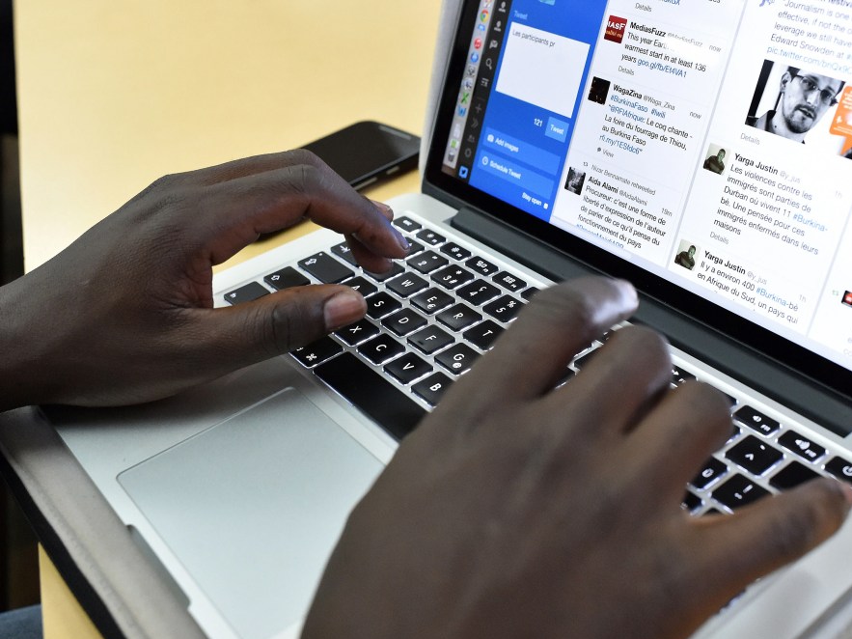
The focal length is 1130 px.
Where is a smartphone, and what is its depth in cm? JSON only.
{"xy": [368, 152], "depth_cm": 63.1}
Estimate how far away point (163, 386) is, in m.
0.43
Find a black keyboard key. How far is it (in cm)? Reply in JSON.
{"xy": [371, 395], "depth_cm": 44.2}
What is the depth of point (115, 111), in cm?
68.2
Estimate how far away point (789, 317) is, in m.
0.43
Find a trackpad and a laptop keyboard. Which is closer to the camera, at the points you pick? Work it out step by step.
Trackpad: at (256, 507), depth ≈ 39.3 cm
Laptop keyboard: at (465, 325), depth ≈ 47.2 cm
Depths: 39.3 < 47.2
Closer to the camera: trackpad
